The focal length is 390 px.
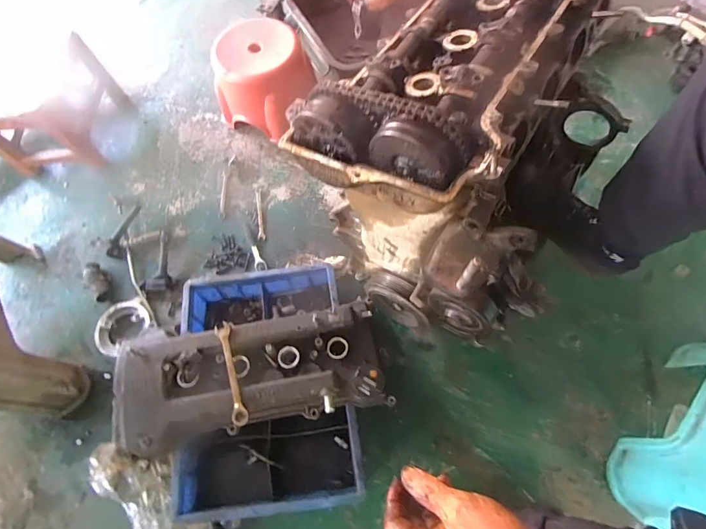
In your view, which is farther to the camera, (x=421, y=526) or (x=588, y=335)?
(x=588, y=335)

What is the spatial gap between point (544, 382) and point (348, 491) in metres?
0.442

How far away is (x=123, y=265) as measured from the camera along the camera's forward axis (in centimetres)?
94.2

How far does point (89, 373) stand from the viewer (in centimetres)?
80.8

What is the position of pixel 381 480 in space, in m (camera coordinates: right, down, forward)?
(0.052, 0.395, 0.723)

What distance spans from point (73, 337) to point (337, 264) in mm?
612

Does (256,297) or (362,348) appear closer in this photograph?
(362,348)

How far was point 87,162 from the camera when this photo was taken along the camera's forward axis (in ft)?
3.363

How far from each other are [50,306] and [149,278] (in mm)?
225

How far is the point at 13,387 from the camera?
2.219 feet

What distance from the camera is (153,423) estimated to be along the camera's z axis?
0.622m

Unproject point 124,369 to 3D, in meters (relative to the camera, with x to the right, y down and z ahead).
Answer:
(-0.381, 0.174, 0.646)

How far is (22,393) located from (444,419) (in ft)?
2.576

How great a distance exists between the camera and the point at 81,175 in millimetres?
1064

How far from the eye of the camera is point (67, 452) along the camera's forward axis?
0.781m

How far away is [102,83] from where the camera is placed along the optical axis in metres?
1.100

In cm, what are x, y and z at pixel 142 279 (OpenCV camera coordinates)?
(-49.1, 3.3, 89.6)

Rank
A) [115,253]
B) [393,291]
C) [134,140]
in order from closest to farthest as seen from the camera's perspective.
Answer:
[393,291], [115,253], [134,140]

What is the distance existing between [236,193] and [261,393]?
565 millimetres

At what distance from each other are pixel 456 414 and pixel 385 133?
0.629 m

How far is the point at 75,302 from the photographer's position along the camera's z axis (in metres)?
0.905

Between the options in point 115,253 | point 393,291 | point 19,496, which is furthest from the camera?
point 115,253

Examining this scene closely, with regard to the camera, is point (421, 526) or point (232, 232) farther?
point (232, 232)
